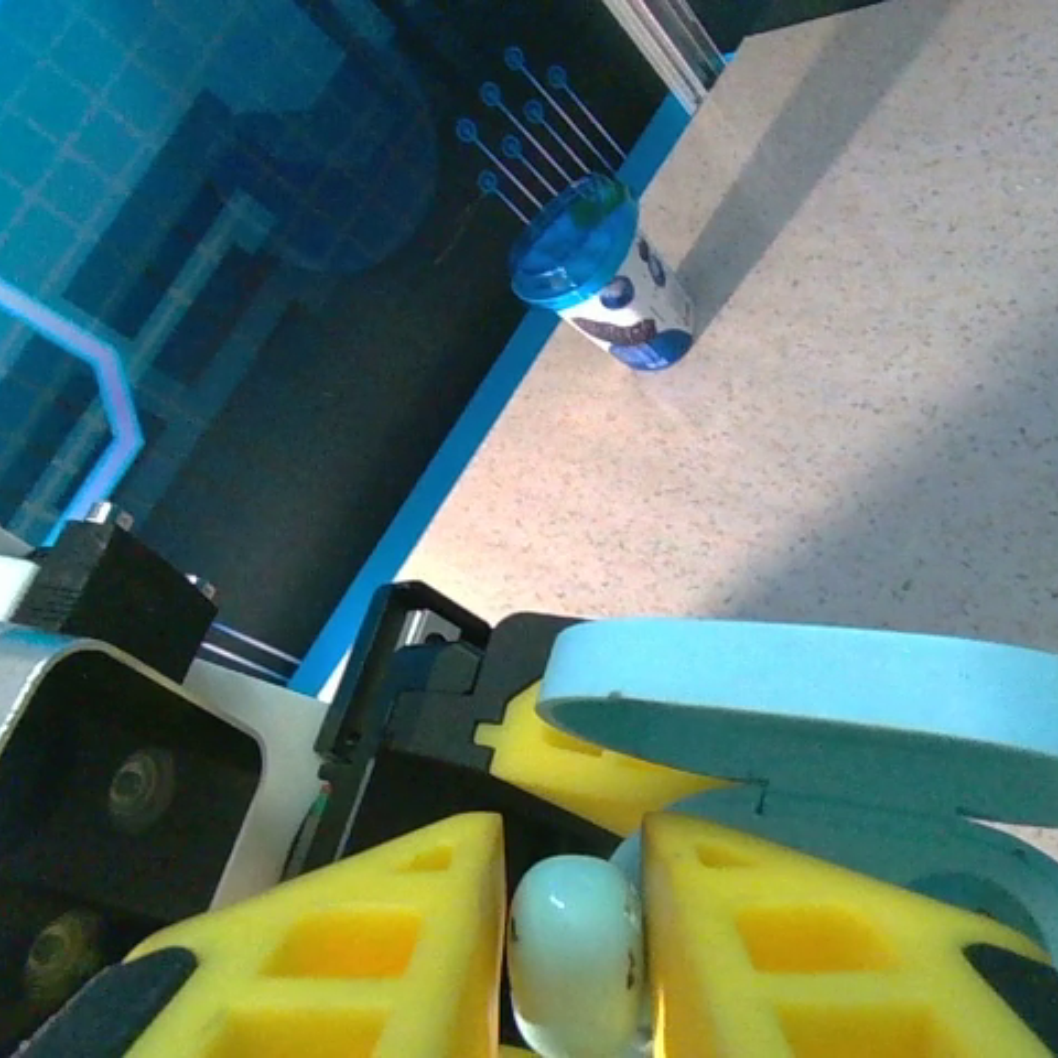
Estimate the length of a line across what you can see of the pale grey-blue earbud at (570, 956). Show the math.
Actual size ~ 1.2 cm
Edges: (508, 956), (638, 956)
Apparent size = 638 - 508 = 130 px
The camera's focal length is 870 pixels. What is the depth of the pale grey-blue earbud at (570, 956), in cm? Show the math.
Distance from the camera = focal length * actual size / apparent size = 870 * 1.2 / 130 = 8.0 cm
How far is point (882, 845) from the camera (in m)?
0.092
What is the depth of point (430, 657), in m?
0.138
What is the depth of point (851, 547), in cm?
41.8
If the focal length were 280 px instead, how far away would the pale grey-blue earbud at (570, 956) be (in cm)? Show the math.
Distance from the camera = focal length * actual size / apparent size = 280 * 1.2 / 130 = 2.6 cm
